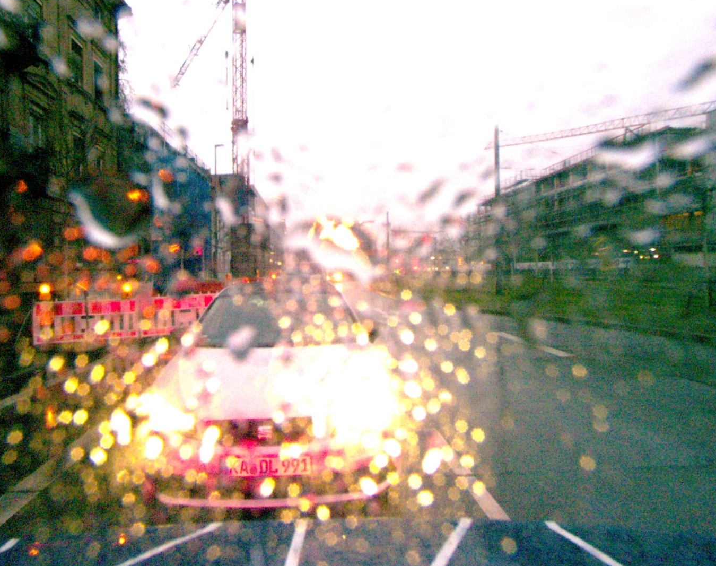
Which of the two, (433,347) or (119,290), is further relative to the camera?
(119,290)

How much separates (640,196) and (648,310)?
2583 inches

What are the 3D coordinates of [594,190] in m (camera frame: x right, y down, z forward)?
(38.22, -15.42, 84.72)

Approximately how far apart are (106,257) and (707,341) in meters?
22.1

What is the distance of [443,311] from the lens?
1752 cm

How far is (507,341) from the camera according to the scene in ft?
34.9

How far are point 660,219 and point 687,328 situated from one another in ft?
216

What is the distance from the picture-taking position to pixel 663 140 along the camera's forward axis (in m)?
68.5

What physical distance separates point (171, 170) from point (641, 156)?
69.0m

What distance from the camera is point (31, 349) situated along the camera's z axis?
9.44 metres

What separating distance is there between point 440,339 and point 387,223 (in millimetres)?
57919

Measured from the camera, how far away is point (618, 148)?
76853 mm

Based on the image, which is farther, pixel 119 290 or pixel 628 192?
pixel 628 192

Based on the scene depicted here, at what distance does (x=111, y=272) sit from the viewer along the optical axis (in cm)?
2182

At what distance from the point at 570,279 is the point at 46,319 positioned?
53926 millimetres

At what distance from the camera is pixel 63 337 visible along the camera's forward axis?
9.77m

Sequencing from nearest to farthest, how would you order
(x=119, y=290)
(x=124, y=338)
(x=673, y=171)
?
(x=124, y=338), (x=119, y=290), (x=673, y=171)

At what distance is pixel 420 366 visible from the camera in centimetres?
818

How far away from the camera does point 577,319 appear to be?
1379cm

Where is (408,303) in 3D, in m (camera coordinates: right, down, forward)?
(2.02, 0.87, 21.63)

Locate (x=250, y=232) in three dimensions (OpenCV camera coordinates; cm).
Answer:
(-825, -380, 3514)

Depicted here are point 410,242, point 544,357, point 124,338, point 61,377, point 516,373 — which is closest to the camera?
point 516,373

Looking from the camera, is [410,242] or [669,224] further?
[669,224]
